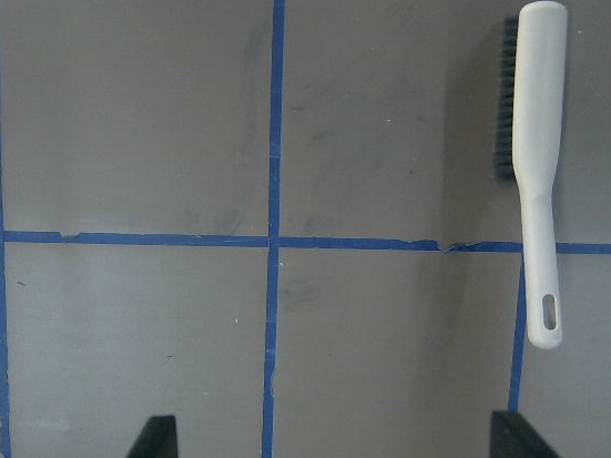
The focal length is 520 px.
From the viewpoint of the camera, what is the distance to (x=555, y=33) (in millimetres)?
416

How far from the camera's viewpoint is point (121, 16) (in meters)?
0.437

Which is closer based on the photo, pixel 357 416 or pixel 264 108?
pixel 264 108

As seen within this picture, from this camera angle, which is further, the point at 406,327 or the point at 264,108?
the point at 406,327

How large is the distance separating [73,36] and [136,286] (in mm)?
223

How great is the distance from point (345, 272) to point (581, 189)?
23.3 cm

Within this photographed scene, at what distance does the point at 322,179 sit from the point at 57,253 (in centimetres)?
24.6

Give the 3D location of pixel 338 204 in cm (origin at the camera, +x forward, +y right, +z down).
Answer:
(46.9, 3.0, -2.2)

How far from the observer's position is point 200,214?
0.460 meters

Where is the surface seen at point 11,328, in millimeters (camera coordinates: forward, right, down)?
(457, -266, 90)

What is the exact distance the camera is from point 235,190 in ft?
1.510

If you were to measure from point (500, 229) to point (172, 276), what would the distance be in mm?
305

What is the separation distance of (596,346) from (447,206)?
20.4 cm

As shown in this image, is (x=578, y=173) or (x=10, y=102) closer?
(x=10, y=102)

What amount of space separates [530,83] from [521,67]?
0.051ft

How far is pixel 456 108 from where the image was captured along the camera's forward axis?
468 millimetres

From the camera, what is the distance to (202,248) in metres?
0.463

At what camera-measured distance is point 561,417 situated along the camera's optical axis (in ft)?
1.666

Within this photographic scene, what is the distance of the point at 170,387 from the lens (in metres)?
0.474

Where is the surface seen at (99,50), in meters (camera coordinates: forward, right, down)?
(0.439, -0.176, -0.153)

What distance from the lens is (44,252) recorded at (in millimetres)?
452
